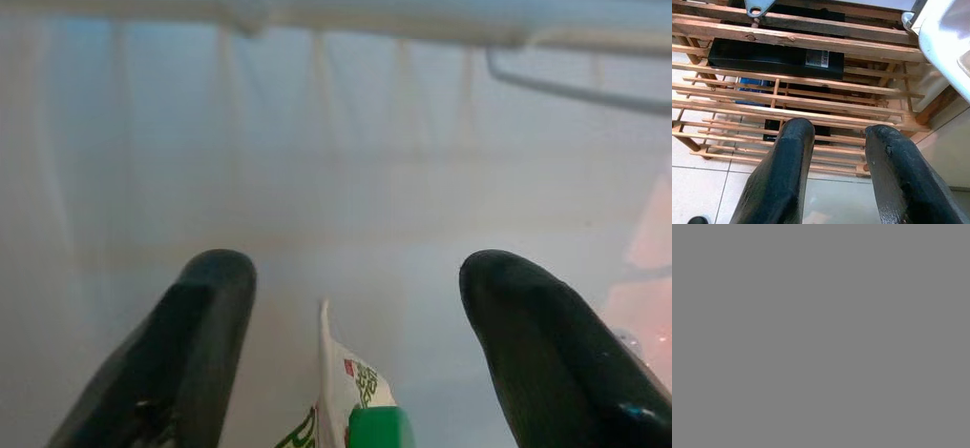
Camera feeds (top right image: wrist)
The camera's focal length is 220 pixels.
How far do you reckon the surface at x=852, y=13 is from the black box at x=774, y=59?
(A) 0.142m (B) 0.234m (C) 0.386m
A
what is distance of the black box at x=774, y=59 to the camera
(A) 0.362m (B) 0.204m
A
Tell me the distance from the camera to the surface at x=898, y=154.
(A) 0.036m (B) 0.070m (C) 0.010m (D) 0.019m
B
If I drew a straight line from the surface at x=811, y=42 to the surface at x=898, y=154, how long would it be?
(A) 0.570m (B) 0.226m (C) 0.142m (D) 0.359m
B
